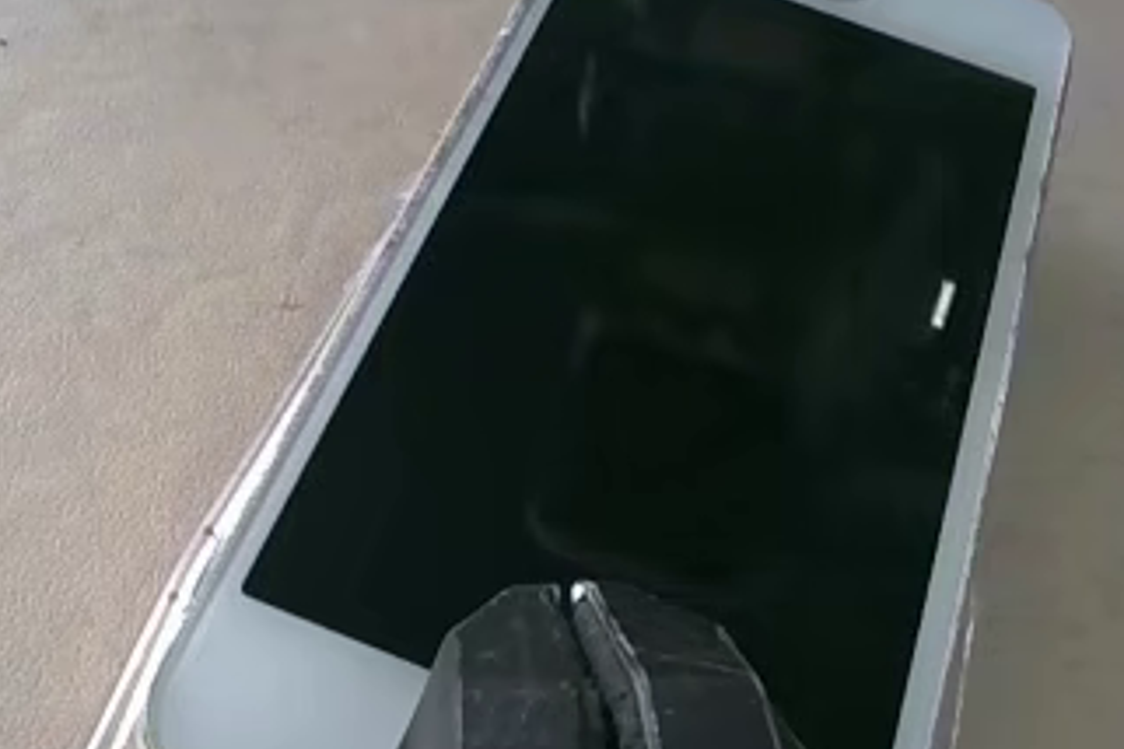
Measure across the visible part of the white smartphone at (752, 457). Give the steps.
Real size ~ 6.0 cm
Endpoints: (346, 322), (974, 531)
Size in the image = sqrt((974 - 346)**2 + (531 - 322)**2) = 662 px
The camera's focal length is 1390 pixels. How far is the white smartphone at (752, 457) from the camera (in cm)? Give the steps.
Depth = focal length * real size / size in the image = 1390 * 6.0 / 662 = 12.6 cm
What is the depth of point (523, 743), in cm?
7.1
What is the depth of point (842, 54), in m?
0.149
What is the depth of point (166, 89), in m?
0.152
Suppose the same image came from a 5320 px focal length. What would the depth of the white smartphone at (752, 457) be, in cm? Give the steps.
Depth = focal length * real size / size in the image = 5320 * 6.0 / 662 = 48.2 cm
